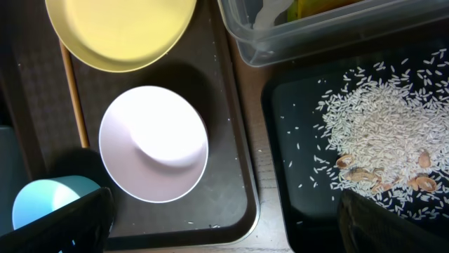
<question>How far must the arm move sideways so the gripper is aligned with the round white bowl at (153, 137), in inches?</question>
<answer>It's 3.3 inches left.</answer>
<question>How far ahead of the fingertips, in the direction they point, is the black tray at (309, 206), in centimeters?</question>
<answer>I'd say 12.1 centimeters.</answer>
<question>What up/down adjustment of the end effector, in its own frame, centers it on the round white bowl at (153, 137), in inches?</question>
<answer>Move 2.2 inches down.</answer>
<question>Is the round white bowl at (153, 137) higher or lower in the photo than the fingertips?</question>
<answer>The round white bowl at (153, 137) is higher in the photo.</answer>
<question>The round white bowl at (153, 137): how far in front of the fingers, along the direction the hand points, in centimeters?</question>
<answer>17.2 centimeters.</answer>
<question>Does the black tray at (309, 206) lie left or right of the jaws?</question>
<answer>Confirmed: right.</answer>
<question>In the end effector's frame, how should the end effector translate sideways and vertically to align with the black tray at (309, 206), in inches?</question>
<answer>The gripper should go 3.8 inches right and 4.6 inches down.</answer>
